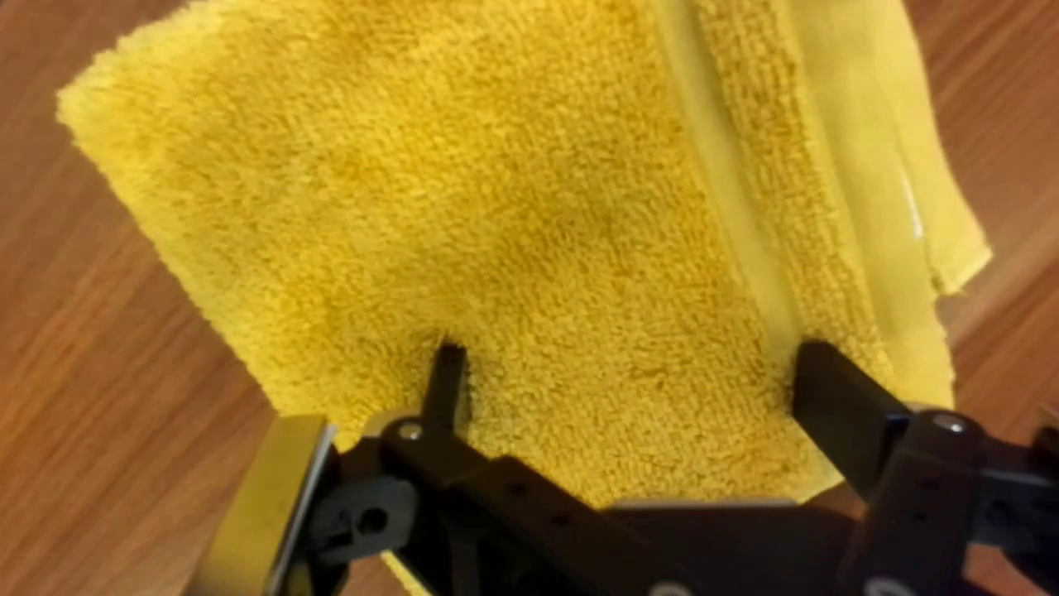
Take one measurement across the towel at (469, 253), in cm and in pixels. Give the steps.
Actual size ≈ 22.9 cm
Edges: (158, 253), (990, 253)
Apparent size = 990 − 158 = 832 px
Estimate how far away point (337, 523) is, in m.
0.11
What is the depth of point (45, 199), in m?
0.15
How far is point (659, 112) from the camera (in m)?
0.15
